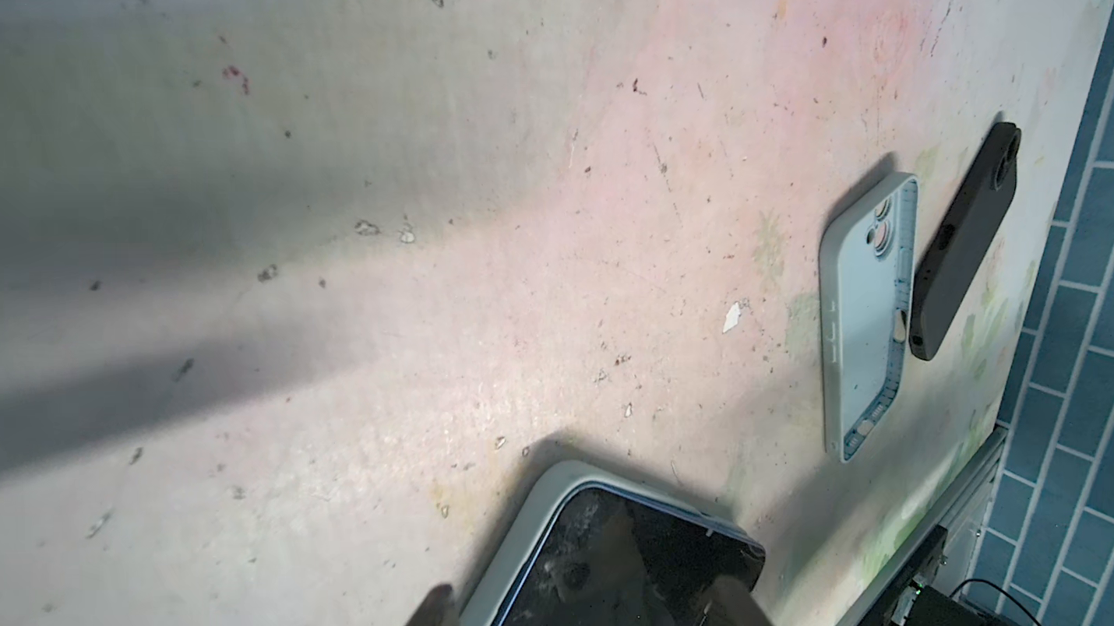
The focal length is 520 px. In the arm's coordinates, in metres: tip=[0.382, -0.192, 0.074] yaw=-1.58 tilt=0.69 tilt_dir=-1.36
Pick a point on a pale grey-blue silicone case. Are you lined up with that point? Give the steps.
Pale grey-blue silicone case: at (864, 277)
Spot straight below the gripper: (429, 447)
Gap right in the picture: about 0.241 m
Gap up in the picture: about 0.000 m
Picture right, in the arm's axes = (cos(yaw), sin(yaw)) = (cos(-1.58), sin(-1.58)) = (-0.009, -1.000)
Picture up, in the arm's axes = (-sin(yaw), cos(yaw)) = (1.000, -0.009)
Move = gap right * picture right + gap up * picture up = 0.241 * (-0.009, -1.000) + 0.000 * (1.000, -0.009) = (-0.002, -0.241) m
New position = tip + move = (0.382, -0.192) + (-0.002, -0.241) = (0.380, -0.433) m
Length of the move = sqrt((-0.002)^2 + (-0.241)^2) = 0.241 m
Lined up (within 0.02 m)? 0.241 >= 0.02, so no
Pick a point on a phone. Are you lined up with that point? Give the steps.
Phone: at (978, 209)
Spot straight below the gripper: (429, 447)
Gap right in the picture: about 0.380 m
Gap up in the picture: about 0.021 m
Picture right, in the arm's axes = (cos(yaw), sin(yaw)) = (cos(-1.58), sin(-1.58)) = (-0.009, -1.000)
Picture up, in the arm's axes = (-sin(yaw), cos(yaw)) = (1.000, -0.009)
Move = gap right * picture right + gap up * picture up = 0.380 * (-0.009, -1.000) + 0.021 * (1.000, -0.009) = (0.018, -0.380) m
New position = tip + move = (0.382, -0.192) + (0.018, -0.380) = (0.400, -0.572) m
Length of the move = sqrt(0.018^2 + (-0.380)^2) = 0.380 m
Lined up (within 0.02 m)? 0.380 >= 0.02, so no
